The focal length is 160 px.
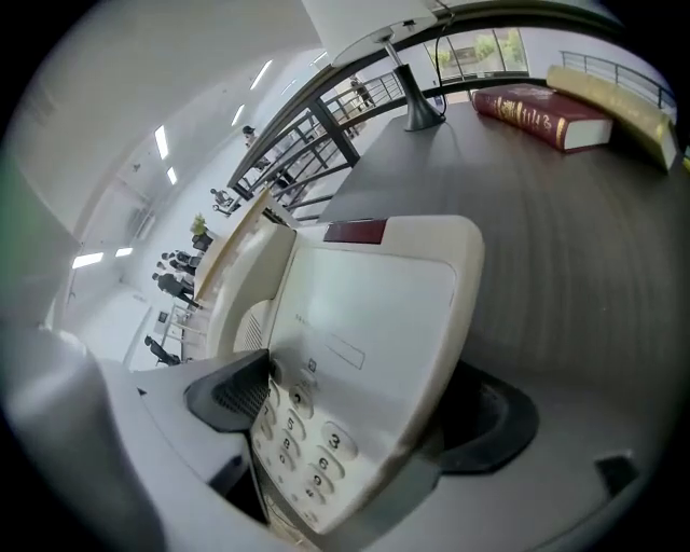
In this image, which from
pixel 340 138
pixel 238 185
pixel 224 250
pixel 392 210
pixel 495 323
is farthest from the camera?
pixel 238 185

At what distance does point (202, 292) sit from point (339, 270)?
3.505 ft

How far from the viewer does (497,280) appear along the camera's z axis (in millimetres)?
89

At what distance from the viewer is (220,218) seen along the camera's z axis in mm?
4719

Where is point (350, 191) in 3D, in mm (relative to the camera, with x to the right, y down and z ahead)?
(7, -142, 253)

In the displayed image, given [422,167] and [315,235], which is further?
[422,167]

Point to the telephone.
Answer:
(367, 314)

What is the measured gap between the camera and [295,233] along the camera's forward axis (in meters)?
0.108

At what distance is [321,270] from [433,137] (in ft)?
1.066

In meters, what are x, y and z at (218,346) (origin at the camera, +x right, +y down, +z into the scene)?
(-0.089, 0.049, 0.090)

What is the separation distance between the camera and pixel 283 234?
0.101 m

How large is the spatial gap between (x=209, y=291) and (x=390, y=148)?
1083mm

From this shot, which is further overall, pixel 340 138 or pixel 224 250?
pixel 224 250

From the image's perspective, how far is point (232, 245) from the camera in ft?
2.765

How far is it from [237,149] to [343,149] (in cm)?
682.4

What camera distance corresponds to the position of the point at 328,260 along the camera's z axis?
8.0 cm

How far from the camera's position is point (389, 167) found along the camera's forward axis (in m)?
0.231

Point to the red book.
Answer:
[543,113]

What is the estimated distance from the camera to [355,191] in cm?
24.5
